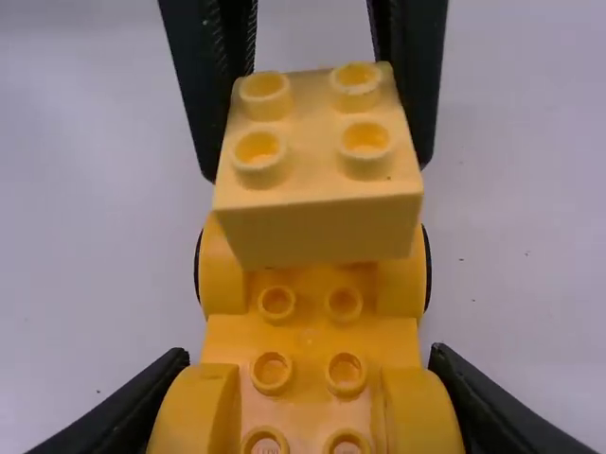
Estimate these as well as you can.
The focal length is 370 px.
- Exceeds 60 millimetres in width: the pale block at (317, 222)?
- nope
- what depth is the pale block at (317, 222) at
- 0.060 metres
